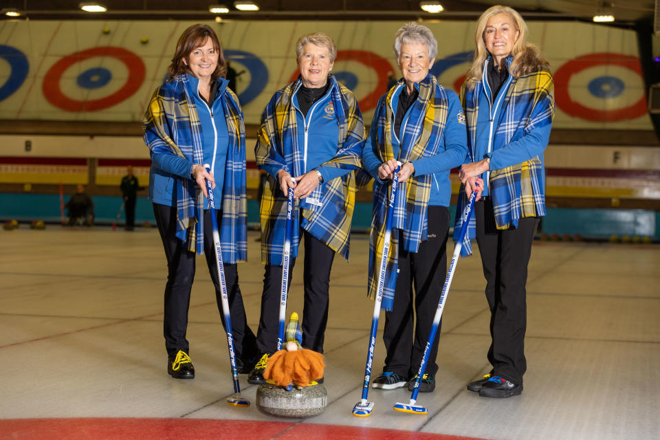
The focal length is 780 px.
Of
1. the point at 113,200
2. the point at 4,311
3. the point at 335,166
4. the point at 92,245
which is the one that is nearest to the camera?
the point at 335,166

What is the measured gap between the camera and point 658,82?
67.5ft

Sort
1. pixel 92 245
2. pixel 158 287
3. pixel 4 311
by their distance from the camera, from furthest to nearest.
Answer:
pixel 92 245 → pixel 158 287 → pixel 4 311

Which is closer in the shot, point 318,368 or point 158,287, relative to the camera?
point 318,368

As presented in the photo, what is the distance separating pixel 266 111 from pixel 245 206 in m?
0.49

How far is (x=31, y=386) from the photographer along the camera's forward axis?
363cm

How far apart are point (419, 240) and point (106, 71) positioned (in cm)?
2261

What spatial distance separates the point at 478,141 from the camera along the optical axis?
3.62 meters

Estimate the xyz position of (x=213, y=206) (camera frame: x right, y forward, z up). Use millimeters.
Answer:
(-533, 3562, 61)

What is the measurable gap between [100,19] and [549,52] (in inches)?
556

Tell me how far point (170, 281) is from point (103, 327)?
1.49m

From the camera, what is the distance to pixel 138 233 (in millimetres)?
17375

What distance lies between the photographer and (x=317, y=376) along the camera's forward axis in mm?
3100

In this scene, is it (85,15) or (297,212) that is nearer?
(297,212)

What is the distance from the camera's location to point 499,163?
346 cm

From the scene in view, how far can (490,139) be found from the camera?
3607 millimetres

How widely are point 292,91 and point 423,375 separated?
4.84 ft

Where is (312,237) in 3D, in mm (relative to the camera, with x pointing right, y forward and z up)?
(-83, 3707, -83)

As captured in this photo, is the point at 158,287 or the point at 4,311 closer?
the point at 4,311

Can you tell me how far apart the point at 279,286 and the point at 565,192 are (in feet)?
60.4

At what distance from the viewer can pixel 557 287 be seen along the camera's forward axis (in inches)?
319

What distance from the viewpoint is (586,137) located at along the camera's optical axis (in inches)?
820

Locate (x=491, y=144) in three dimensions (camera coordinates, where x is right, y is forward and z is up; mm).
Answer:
(750, 3605, 349)
